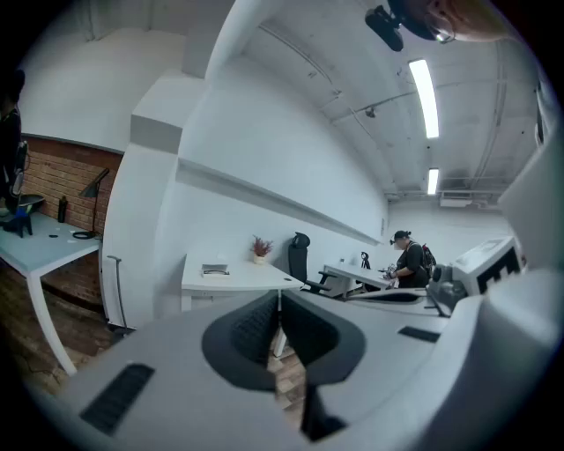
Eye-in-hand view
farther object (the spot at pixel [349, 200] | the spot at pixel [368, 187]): The spot at pixel [368, 187]
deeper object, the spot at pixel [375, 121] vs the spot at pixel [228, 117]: The spot at pixel [375, 121]
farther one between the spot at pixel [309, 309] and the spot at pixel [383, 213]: The spot at pixel [383, 213]
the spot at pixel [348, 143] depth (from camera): 2.28 meters
